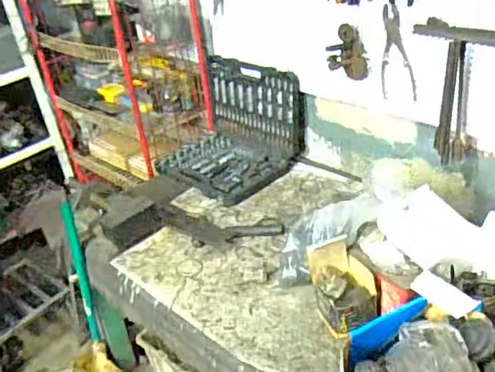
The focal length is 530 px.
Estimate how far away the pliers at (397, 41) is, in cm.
129.2
